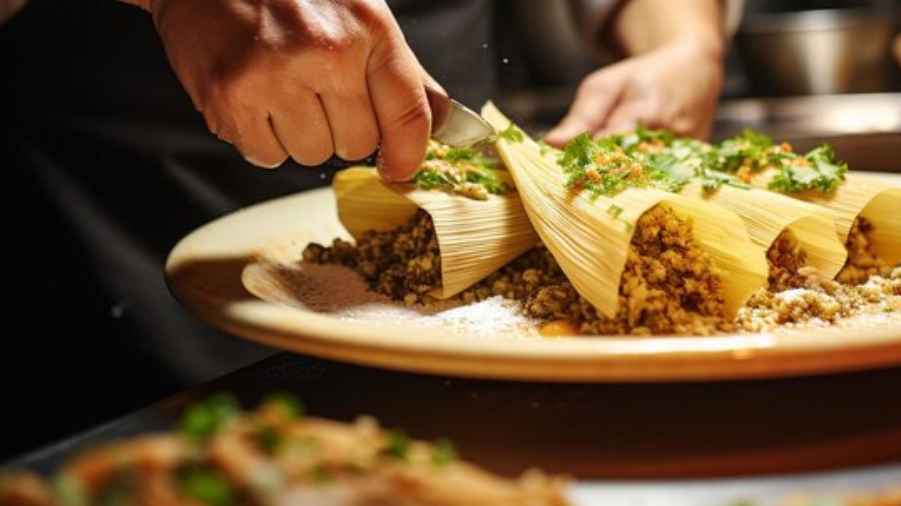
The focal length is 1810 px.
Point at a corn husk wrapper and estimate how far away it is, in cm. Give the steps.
Position in the image: (612, 226)
Opposite edges: (498, 152), (763, 283)
Apparent size = sqrt((763 - 498)^2 + (283 - 152)^2) = 296 px
Physical size: about 12.9 cm
Depth = focal length * physical size / apparent size = 1810 * 12.9 / 296 = 78.9 cm
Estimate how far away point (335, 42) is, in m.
0.757
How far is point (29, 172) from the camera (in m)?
1.024
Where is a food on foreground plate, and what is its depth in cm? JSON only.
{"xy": [664, 239], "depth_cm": 80.1}
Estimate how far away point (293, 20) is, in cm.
75.3
